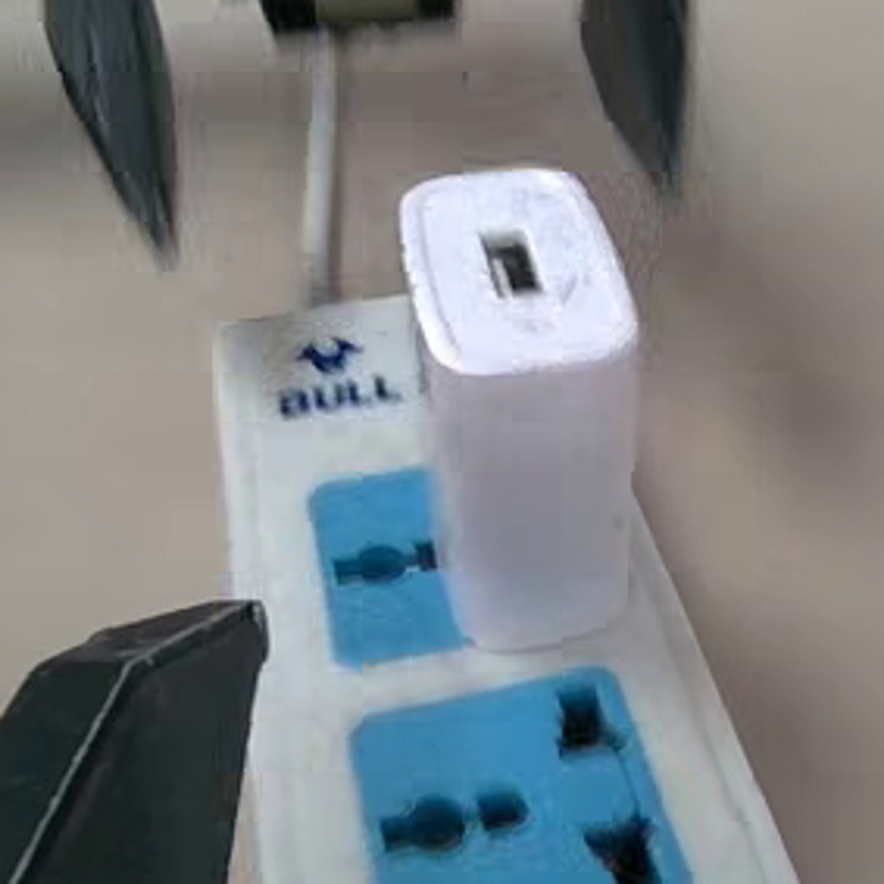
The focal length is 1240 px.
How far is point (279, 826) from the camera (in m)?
0.146
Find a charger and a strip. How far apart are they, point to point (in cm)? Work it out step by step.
Charger: at (523, 445), depth ≈ 13.8 cm
Strip: at (498, 835), depth ≈ 14.5 cm
Offset across the image ≈ 4.6 cm
Depth offset = 14.5 − 13.8 = 0.7 cm
Distance = √(offset across the image² + depth offset²) = √(4.6² + 0.7²) = 4.7 cm
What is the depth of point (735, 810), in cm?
15.0
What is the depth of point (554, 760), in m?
0.151
